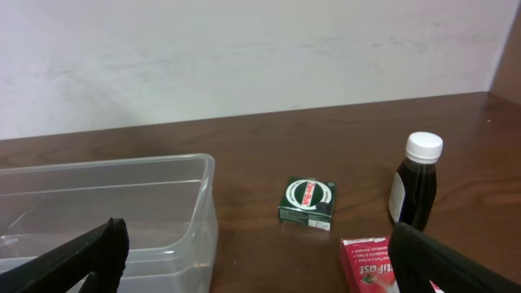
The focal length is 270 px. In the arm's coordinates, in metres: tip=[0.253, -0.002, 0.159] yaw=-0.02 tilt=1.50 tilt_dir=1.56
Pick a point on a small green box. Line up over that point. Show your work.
Small green box: pixel (306, 203)
Spot straight below the gripper: below the image
Error right in the image ≈ 0.037 m
Error up in the image ≈ 0.178 m
Image right, in the arm's axes = (cos(yaw), sin(yaw)) = (cos(-0.02), sin(-0.02)) = (1.000, -0.020)
Image up, in the arm's axes = (-sin(yaw), cos(yaw)) = (0.020, 1.000)
Move = error right * image right + error up * image up = 0.037 * (1.000, -0.020) + 0.178 * (0.020, 1.000) = (0.041, 0.177) m
Target = tip + move = (0.253, -0.002) + (0.041, 0.177) = (0.294, 0.175) m
Length of the move = sqrt(0.041^2 + 0.177^2) = 0.182 m
Lined up already (within 0.02 m)? 0.182 >= 0.02, so no
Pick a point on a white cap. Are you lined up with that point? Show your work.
White cap: pixel (424, 146)
Spot straight below the gripper: below the image
Error right in the image ≈ 0.149 m
Error up in the image ≈ 0.151 m
Image right, in the arm's axes = (cos(yaw), sin(yaw)) = (cos(-0.02), sin(-0.02)) = (1.000, -0.020)
Image up, in the arm's axes = (-sin(yaw), cos(yaw)) = (0.020, 1.000)
Move = error right * image right + error up * image up = 0.149 * (1.000, -0.020) + 0.151 * (0.020, 1.000) = (0.152, 0.148) m
Target = tip + move = (0.253, -0.002) + (0.152, 0.148) = (0.405, 0.146) m
Length of the move = sqrt(0.152^2 + 0.148^2) = 0.212 m
Lined up (within 0.02 m)? 0.212 >= 0.02, so no
